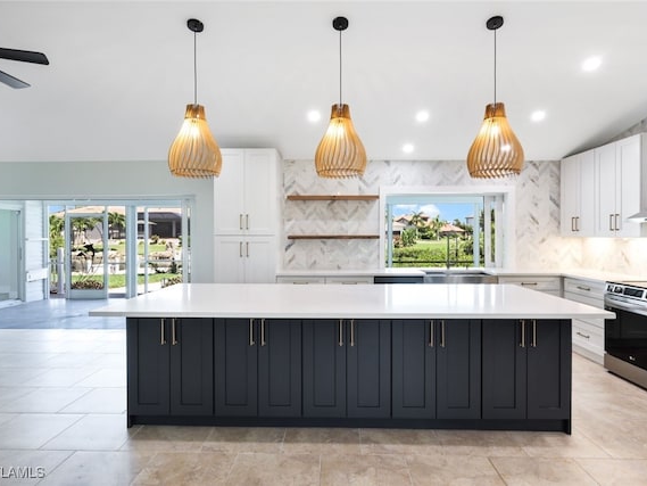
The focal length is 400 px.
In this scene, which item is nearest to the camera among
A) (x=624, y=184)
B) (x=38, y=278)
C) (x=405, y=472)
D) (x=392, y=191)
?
(x=405, y=472)

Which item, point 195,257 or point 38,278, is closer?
point 195,257

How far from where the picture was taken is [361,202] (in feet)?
17.3

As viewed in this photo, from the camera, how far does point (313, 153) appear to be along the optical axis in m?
5.05

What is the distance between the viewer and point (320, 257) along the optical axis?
532 cm

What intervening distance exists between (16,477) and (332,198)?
3847mm

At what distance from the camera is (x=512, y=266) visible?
5188 millimetres

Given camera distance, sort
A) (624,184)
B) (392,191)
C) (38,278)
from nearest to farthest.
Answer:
(624,184) < (392,191) < (38,278)

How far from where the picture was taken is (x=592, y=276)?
420cm

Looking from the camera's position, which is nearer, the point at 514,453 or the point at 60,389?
the point at 514,453

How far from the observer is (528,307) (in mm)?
2387

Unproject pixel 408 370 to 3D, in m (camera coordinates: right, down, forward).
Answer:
(0.55, 0.82, 2.57)

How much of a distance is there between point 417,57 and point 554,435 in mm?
3017

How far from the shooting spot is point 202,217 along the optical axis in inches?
211

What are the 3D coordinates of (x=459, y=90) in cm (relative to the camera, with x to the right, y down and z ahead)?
(132, -147, 383)

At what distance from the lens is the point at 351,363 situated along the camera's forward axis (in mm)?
2591

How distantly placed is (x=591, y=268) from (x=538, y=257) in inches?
24.1

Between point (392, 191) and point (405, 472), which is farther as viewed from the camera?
point (392, 191)

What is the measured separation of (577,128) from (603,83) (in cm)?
81

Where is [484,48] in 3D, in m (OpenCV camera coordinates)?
(1.32, -1.59, 3.25)

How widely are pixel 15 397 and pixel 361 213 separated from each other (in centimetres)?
395

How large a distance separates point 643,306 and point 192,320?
3614mm

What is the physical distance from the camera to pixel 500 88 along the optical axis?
12.3 feet
